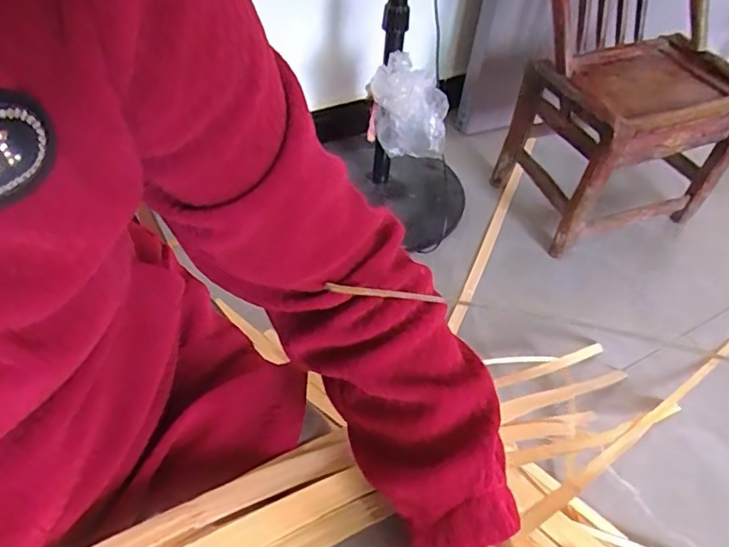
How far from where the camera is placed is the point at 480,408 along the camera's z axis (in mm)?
299

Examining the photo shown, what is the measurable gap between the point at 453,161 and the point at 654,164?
447mm

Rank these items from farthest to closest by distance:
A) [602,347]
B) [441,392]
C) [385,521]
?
[602,347]
[385,521]
[441,392]

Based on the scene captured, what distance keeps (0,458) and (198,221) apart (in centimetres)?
14.5

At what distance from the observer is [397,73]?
0.98 meters

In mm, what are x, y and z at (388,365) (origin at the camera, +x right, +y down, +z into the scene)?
(14, 52, 309)

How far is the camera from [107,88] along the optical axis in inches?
7.27

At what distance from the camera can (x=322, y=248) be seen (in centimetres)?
28.2

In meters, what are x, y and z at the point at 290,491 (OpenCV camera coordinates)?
(-0.045, 0.131, 0.327)

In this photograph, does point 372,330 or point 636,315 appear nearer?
point 372,330

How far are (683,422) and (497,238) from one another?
54.3 cm

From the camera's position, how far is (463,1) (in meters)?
1.30

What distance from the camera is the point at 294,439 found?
36.1 cm

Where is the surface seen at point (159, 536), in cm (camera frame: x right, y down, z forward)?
(-10.8, 13.9, 28.8)

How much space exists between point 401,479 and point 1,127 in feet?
0.78

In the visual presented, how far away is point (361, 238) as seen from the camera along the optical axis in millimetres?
309

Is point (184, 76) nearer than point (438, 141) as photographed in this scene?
Yes

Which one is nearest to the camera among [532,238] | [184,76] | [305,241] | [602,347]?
[184,76]

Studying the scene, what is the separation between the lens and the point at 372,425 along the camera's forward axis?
12.34 inches

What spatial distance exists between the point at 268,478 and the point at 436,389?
0.12m

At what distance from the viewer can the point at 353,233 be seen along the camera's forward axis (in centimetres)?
30.3

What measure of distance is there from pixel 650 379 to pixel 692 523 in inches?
8.73

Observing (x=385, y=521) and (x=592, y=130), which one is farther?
(x=592, y=130)
